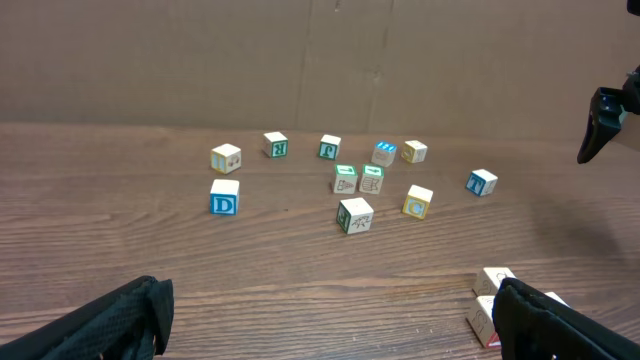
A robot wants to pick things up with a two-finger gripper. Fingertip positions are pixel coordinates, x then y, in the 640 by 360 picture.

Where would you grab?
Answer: [[203, 201], [247, 204]]

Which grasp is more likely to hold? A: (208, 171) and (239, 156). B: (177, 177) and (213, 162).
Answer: A

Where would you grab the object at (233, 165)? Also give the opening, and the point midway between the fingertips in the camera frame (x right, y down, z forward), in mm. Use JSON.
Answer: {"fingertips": [[203, 164], [246, 164]], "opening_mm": 59, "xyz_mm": [-137, -24, 469]}

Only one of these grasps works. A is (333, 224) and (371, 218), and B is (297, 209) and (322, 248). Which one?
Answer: A

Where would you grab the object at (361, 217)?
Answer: [[333, 205], [361, 241]]

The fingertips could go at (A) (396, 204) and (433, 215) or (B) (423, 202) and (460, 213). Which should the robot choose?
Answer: A

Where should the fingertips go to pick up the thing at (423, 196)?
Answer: [[398, 200], [434, 213]]

